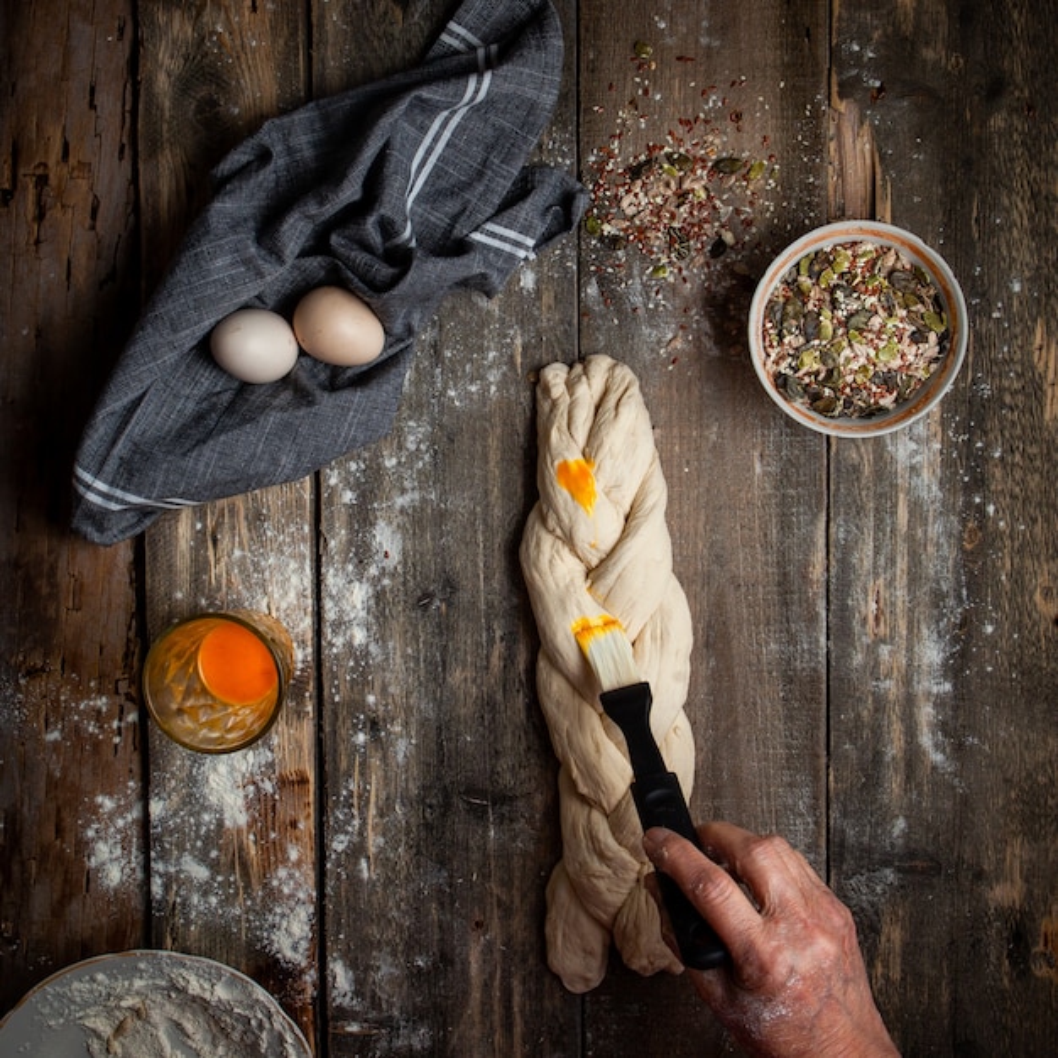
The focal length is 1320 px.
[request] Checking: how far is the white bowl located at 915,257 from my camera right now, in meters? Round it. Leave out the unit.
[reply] 0.78
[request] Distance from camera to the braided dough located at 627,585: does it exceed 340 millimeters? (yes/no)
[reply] yes
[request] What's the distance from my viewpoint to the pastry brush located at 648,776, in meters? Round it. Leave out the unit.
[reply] 0.74
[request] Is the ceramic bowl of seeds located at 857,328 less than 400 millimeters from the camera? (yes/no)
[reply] no
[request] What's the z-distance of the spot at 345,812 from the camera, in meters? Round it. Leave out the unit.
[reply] 0.83
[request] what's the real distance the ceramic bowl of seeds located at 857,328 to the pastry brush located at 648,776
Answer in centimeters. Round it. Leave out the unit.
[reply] 29
